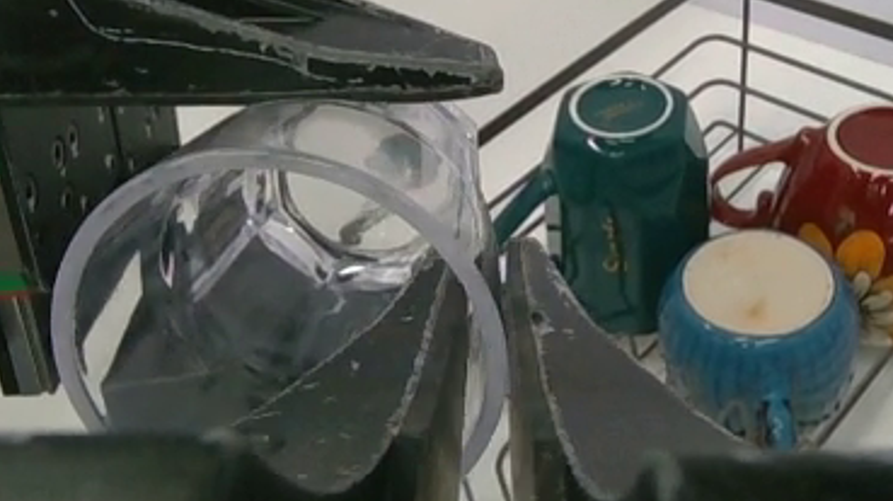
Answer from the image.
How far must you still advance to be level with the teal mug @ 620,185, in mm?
171 mm.
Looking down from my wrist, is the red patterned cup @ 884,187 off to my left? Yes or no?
No.
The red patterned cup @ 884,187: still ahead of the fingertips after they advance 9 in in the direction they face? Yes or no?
No.
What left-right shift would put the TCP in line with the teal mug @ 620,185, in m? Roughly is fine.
0.05 m to the right.
